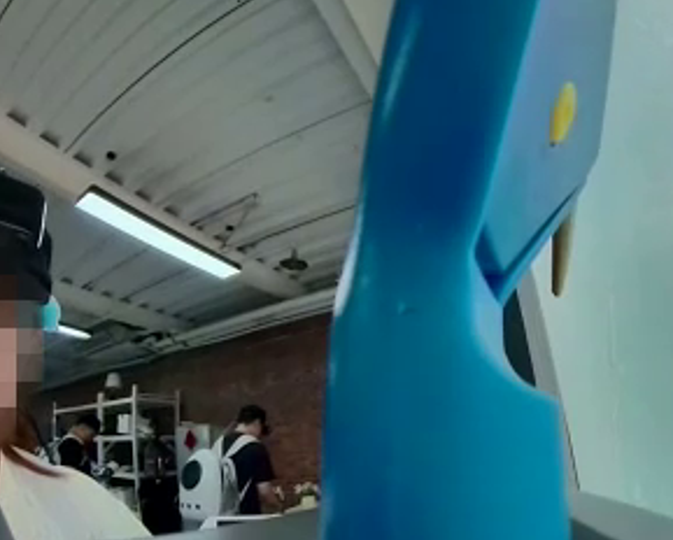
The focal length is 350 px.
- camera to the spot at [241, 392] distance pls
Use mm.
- about 3760 mm
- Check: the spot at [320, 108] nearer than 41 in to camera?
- no
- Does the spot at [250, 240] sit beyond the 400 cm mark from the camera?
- no
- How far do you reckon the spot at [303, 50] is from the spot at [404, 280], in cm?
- about 179.0 cm
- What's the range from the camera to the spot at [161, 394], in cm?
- about 436.5 cm
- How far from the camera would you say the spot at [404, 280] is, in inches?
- about 2.4 in
